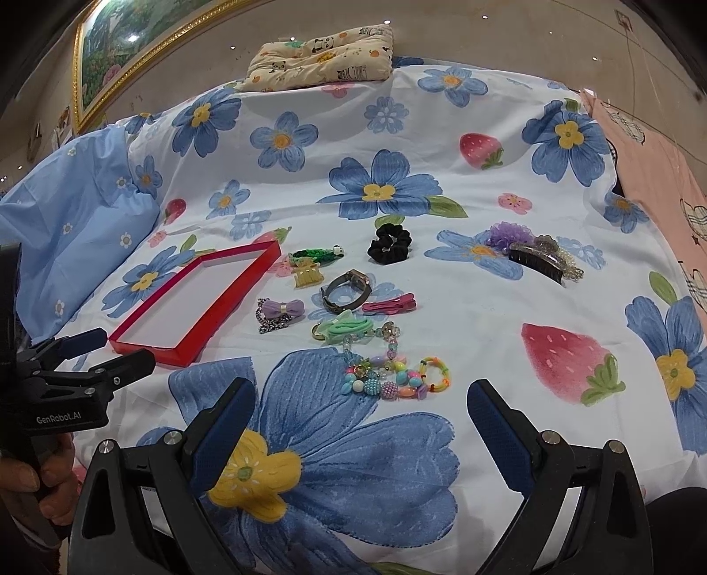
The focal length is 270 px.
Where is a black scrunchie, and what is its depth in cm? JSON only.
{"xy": [389, 243], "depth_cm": 40.4}
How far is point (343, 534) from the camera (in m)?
0.130
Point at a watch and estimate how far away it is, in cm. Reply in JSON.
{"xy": [347, 290], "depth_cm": 34.7}
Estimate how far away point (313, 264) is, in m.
0.375
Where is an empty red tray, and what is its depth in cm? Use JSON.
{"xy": [230, 290], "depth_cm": 34.3}
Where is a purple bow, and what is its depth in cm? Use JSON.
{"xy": [281, 310], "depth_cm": 30.7}
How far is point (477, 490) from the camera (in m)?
0.137
